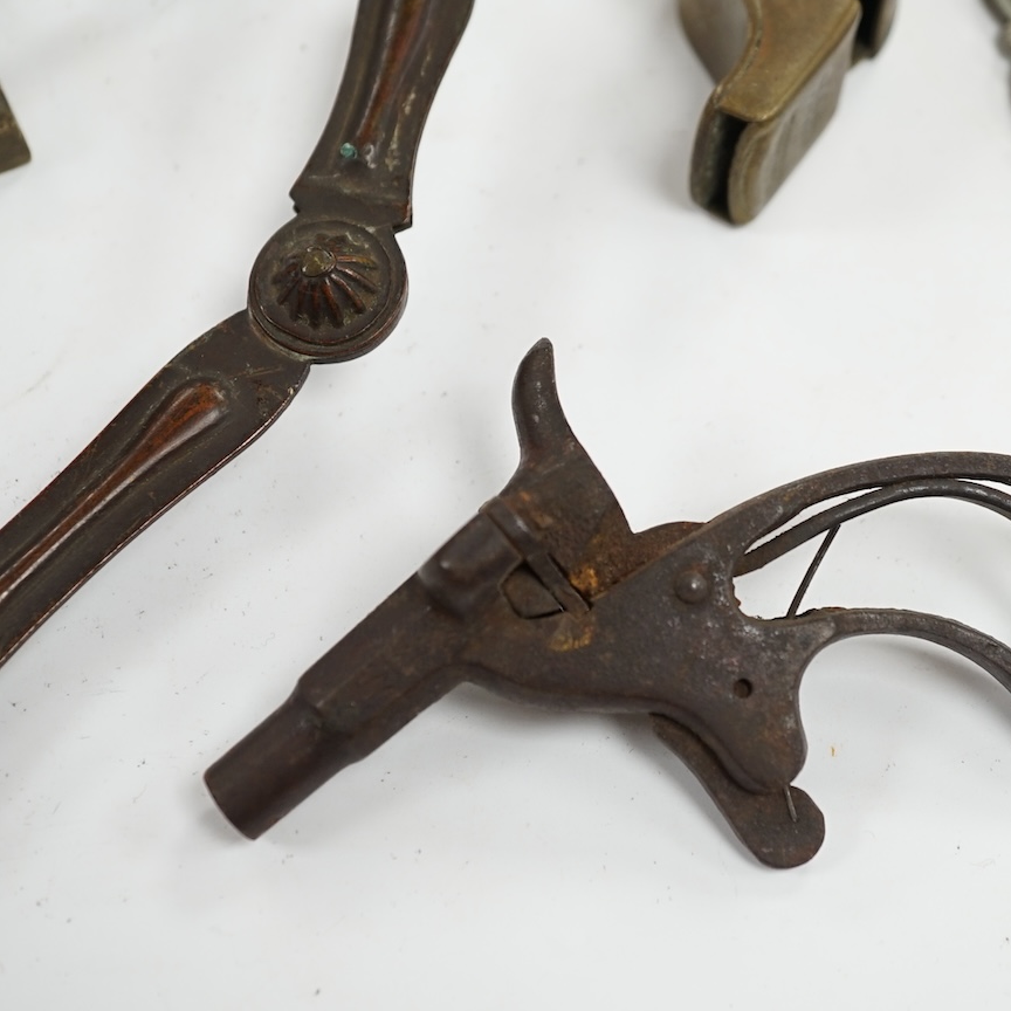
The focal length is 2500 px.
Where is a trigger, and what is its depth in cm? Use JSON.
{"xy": [745, 810], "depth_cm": 28.3}
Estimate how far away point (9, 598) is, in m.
0.28
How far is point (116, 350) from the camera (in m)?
0.31
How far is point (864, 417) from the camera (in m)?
0.32
